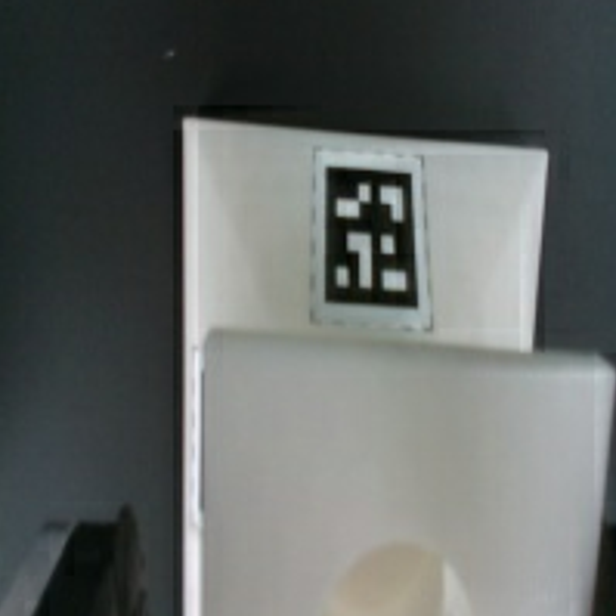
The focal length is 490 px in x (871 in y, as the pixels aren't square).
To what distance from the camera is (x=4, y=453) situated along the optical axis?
0.133 m

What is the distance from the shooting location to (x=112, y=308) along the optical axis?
129mm

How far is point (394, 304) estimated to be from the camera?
10.8 centimetres

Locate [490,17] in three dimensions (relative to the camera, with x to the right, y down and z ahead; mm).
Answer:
(46, -41, 122)

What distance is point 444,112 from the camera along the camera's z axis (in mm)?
124

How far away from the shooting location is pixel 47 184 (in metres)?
0.125

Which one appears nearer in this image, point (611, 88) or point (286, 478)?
point (286, 478)

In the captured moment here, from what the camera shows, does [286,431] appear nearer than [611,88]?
Yes

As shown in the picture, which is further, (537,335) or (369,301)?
(537,335)

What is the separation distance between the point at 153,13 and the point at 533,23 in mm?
95

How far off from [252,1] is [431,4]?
0.147 ft

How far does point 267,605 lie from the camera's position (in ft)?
0.225

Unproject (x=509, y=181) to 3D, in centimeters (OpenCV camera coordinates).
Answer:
(5.0, -1.8, 11.9)

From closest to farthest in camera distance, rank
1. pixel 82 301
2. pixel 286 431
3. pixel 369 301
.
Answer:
1. pixel 286 431
2. pixel 369 301
3. pixel 82 301

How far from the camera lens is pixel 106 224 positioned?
0.126m

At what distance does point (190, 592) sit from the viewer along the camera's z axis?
0.138 meters

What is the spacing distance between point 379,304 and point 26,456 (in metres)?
0.097

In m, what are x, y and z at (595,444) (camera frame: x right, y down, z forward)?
(0.040, 0.011, 0.067)

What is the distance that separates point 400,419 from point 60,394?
0.101 meters

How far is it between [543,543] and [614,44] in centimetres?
9.1

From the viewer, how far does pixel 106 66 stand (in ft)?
0.400

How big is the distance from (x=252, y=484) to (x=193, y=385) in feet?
0.221

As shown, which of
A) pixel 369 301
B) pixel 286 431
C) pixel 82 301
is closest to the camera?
pixel 286 431
